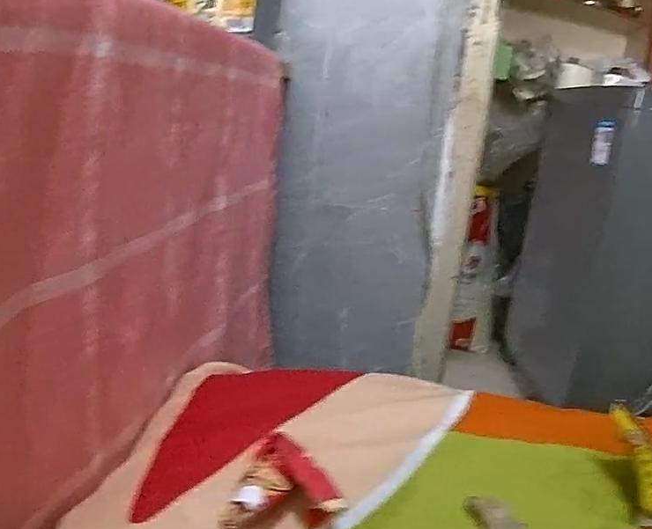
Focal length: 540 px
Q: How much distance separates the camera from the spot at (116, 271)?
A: 275mm
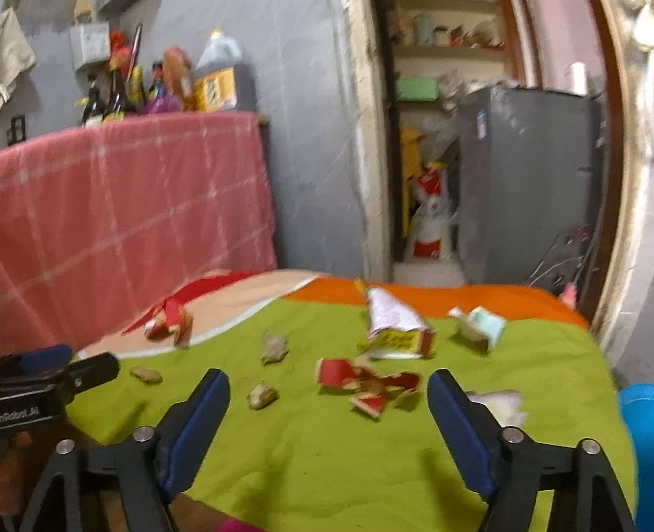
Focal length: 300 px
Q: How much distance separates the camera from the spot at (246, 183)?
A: 561mm
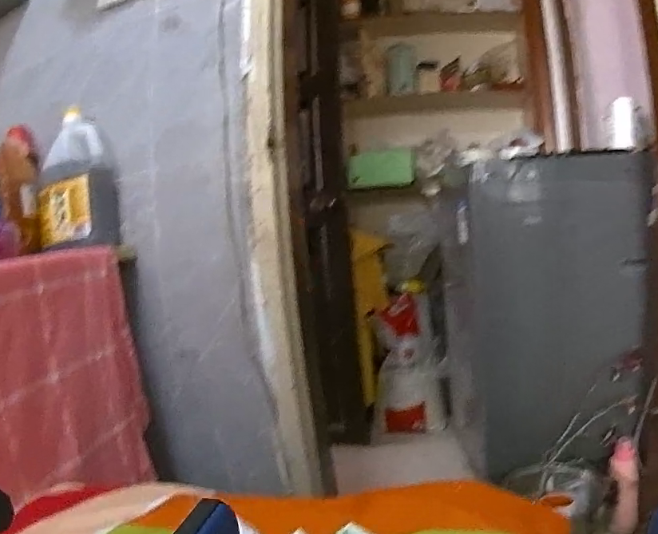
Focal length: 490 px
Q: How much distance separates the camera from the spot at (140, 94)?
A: 757mm
